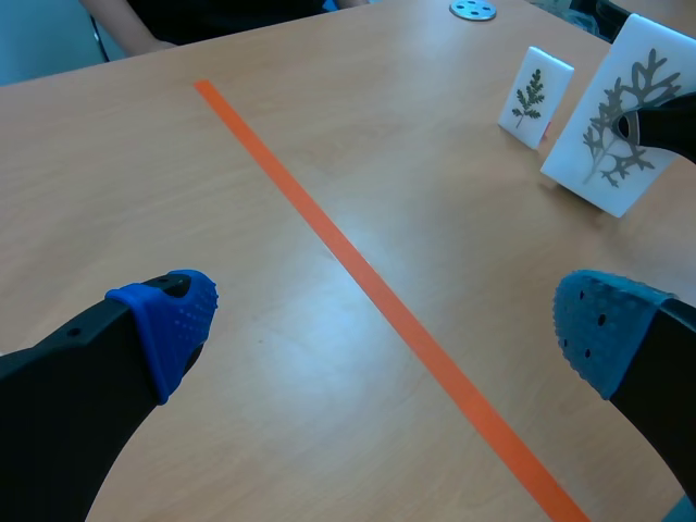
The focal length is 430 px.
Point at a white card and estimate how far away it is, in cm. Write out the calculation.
Position in the image: (542, 81)
Endpoints: (514, 135), (553, 57)
Span in the image = √((553 − 514)² + (135 − 57)²) = 87 px
Physical span ≈ 8.7 cm
Distance = focal length × physical span ÷ span in the image = 430 × 8.7 ÷ 87 = 43.0 cm
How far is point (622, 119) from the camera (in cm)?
34.7
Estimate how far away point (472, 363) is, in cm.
31.2
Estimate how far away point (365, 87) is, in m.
0.505
